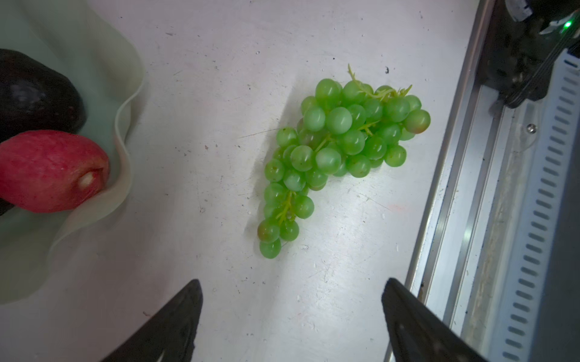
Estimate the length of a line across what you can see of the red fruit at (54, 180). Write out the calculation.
Actual size ≈ 5.3 cm
Edges: (54, 130), (54, 211)
Apparent size = 211 − 130 = 81 px
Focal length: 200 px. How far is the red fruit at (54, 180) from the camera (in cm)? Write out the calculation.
Depth = focal length × actual size / apparent size = 200 × 5.3 / 81 = 13.1 cm
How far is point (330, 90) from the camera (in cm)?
15.1
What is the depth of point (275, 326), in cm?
18.1
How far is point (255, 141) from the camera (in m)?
0.193
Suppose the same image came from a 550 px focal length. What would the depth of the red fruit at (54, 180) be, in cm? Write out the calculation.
Depth = focal length × actual size / apparent size = 550 × 5.3 / 81 = 36.0 cm
